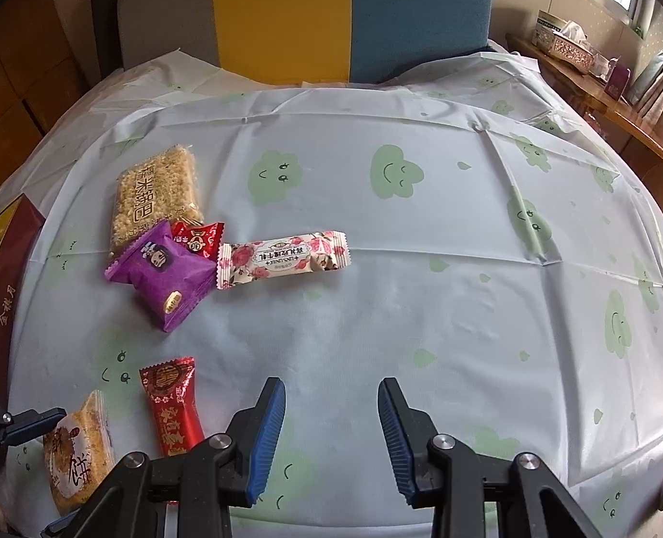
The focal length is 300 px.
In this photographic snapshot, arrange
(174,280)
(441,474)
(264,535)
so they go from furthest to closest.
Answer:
(174,280) > (264,535) > (441,474)

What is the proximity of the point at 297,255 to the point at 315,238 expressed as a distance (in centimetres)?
1.6

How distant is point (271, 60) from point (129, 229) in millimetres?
740

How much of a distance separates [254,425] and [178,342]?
107 millimetres

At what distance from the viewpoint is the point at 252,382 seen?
14.9 cm

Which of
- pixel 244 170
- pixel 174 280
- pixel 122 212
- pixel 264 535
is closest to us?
pixel 264 535

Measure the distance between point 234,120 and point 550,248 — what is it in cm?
32.5

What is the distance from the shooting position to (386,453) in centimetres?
12.8

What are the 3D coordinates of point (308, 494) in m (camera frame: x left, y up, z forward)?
(0.011, -0.112, 0.116)

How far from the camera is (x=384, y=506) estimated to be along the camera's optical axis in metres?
0.11

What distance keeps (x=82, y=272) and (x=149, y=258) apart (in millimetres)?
106

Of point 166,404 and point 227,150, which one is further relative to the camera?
point 227,150

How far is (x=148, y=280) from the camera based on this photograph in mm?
152

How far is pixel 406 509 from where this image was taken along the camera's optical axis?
0.11m

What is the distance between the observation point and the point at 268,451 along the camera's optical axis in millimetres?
78

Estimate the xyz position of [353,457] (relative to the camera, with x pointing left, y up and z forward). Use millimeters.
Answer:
(-11, -95, 127)

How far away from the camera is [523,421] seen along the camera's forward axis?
0.13m

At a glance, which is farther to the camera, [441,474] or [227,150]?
[227,150]

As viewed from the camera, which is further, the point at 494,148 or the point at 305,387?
the point at 494,148

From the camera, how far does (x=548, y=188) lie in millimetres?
232

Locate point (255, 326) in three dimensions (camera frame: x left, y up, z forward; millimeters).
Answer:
(45, -33, 166)

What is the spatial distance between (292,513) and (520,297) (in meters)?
0.20

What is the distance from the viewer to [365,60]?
65.5cm
